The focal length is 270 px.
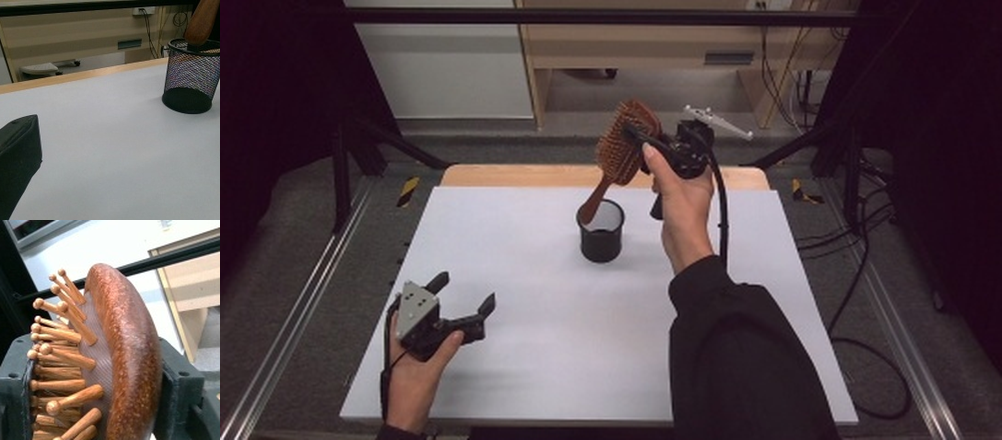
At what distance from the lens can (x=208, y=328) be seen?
181.7 centimetres

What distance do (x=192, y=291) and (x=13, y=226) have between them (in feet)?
3.35

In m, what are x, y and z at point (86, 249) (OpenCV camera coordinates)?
(-0.124, -0.410, 1.383)

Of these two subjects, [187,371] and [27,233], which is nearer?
[187,371]

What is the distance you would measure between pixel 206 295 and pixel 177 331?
0.23 meters

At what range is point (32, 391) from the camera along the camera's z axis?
8.1cm

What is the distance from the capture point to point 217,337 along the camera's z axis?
67.23 inches

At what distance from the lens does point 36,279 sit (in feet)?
5.24

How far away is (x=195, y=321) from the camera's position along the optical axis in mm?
1685

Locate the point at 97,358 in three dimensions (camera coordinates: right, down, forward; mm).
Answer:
(-4, 9, 84)

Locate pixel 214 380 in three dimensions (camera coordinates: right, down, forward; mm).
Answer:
(502, 249, 1411)

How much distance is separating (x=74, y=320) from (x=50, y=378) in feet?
0.07

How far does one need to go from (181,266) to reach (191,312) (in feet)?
1.27

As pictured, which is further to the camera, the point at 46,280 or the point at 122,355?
the point at 46,280

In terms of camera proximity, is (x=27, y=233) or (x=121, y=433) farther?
(x=27, y=233)

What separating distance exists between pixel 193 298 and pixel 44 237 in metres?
0.83

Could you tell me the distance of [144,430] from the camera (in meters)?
0.07

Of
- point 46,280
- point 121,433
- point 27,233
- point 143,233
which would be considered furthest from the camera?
point 46,280

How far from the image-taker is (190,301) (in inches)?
55.20

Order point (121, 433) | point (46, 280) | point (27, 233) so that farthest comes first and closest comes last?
point (46, 280) → point (27, 233) → point (121, 433)

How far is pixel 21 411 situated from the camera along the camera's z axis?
73mm

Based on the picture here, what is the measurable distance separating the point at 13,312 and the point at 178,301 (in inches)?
34.19

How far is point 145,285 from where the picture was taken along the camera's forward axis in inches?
55.39
